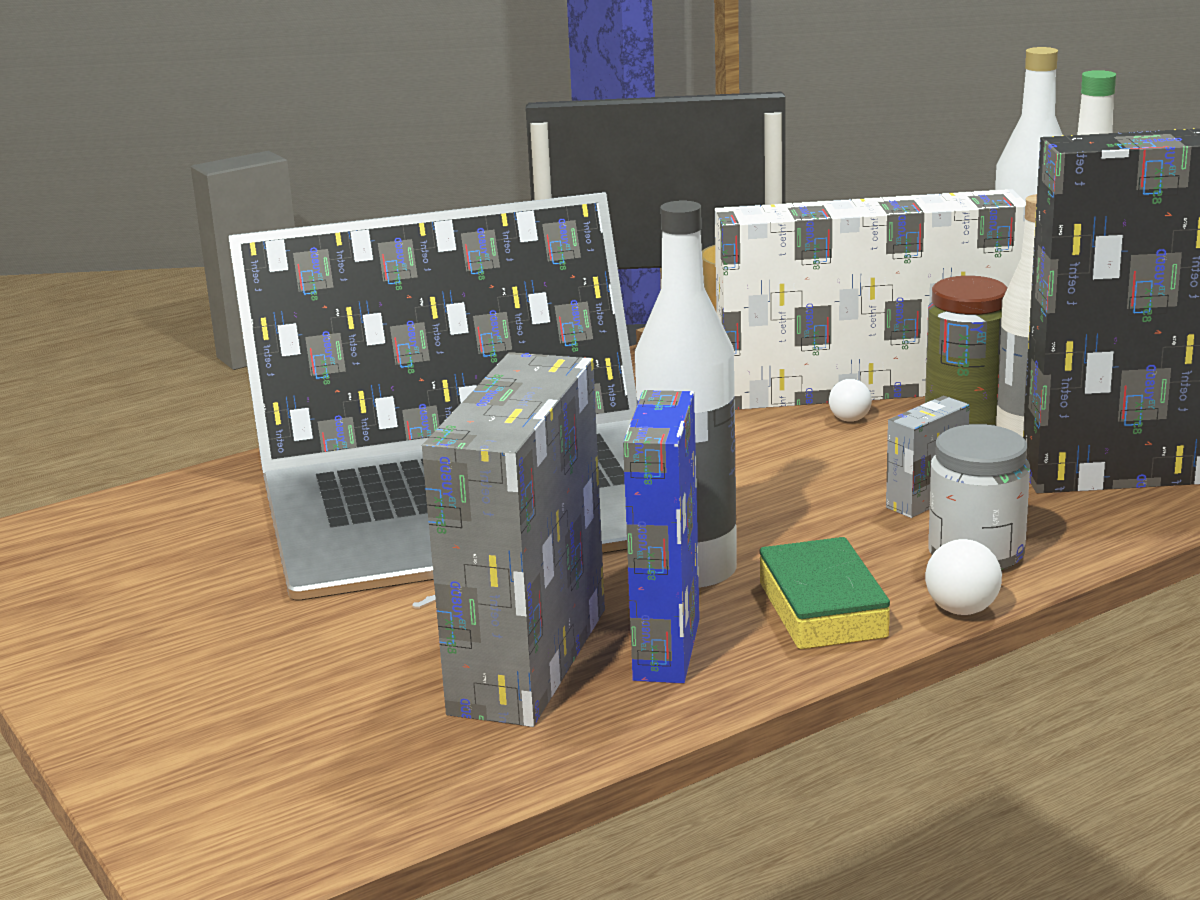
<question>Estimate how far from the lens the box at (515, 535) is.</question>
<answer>About 4.0 feet.</answer>
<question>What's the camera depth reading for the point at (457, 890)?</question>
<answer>About 8.2 feet.</answer>
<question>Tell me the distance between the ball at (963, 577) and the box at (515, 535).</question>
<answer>About 1.2 feet.</answer>
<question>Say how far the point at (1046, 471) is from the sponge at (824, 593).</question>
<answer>About 1.0 feet.</answer>
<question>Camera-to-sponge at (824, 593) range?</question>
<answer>About 4.5 feet.</answer>
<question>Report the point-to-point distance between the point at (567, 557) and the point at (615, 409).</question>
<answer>About 1.4 feet.</answer>
